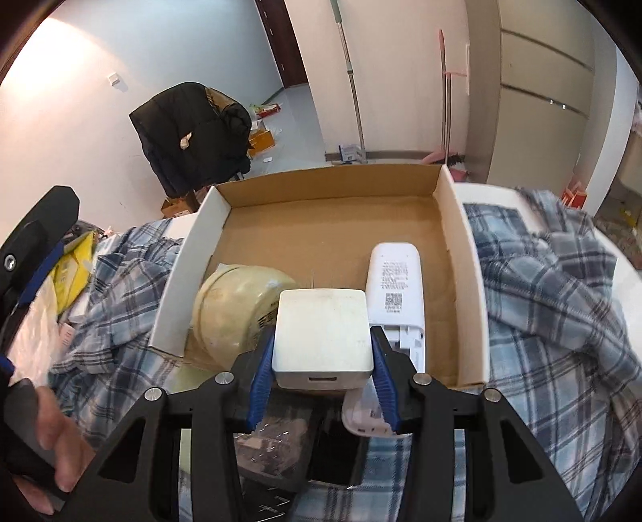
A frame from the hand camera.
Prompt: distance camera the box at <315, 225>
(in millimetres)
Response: That's 233 millimetres.

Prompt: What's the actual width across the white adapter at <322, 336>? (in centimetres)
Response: Just about 4.4 centimetres.

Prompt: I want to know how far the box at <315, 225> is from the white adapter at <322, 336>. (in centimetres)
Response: ~14.4 centimetres

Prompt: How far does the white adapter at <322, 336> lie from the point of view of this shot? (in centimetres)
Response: I'd estimate 10.8 centimetres.

